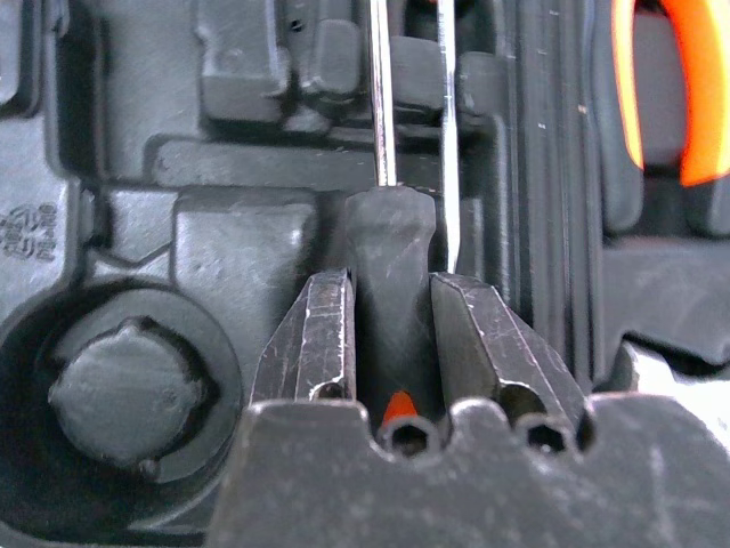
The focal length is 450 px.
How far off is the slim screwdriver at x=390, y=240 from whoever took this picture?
approximately 93 mm
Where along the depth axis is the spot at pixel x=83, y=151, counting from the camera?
approximately 102 mm
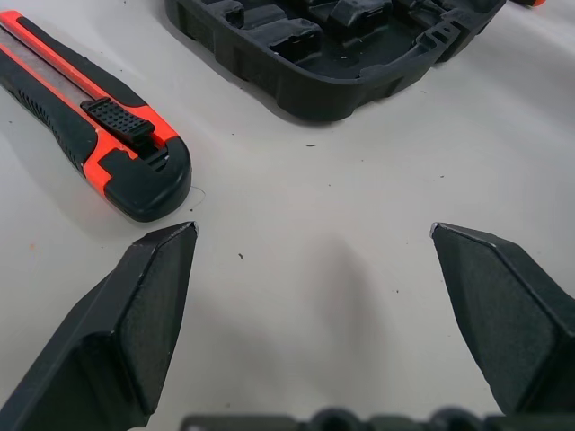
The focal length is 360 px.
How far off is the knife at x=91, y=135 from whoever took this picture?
approximately 122 mm
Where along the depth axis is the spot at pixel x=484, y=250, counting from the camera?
approximately 78 mm
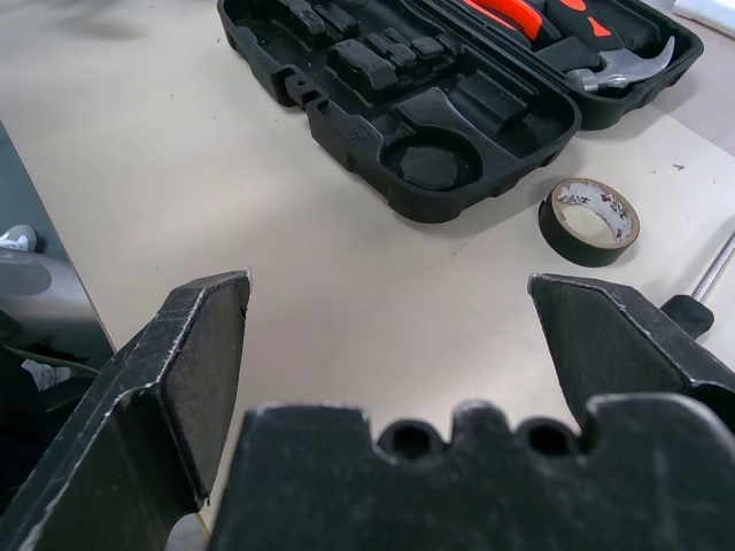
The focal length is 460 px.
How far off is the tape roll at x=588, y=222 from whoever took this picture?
approximately 239 mm
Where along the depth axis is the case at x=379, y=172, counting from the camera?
approximately 238 mm
